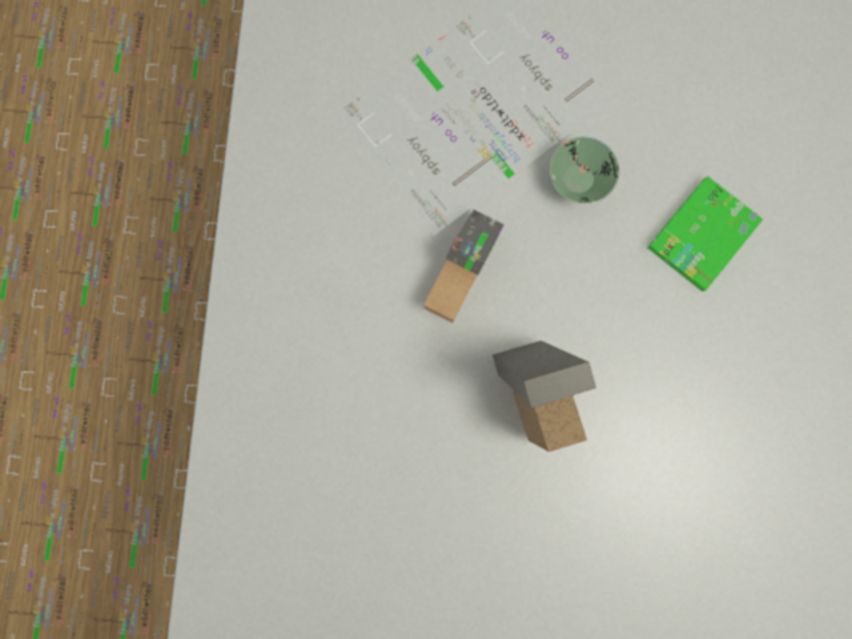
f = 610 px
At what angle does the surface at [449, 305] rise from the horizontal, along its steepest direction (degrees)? roughly 0 degrees
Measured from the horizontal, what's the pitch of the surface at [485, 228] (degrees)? roughly 35 degrees
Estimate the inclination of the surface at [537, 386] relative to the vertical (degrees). roughly 79 degrees
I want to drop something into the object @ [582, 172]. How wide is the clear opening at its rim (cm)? roughly 8.3 cm
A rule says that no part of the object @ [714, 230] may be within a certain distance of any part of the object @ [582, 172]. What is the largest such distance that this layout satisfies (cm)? roughly 8.3 cm
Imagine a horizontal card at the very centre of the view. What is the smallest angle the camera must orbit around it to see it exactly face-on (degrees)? roughly 6 degrees
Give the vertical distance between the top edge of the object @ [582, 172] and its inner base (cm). roughly 3.0 cm
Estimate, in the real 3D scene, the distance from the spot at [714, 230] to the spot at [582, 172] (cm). roughly 18.0 cm
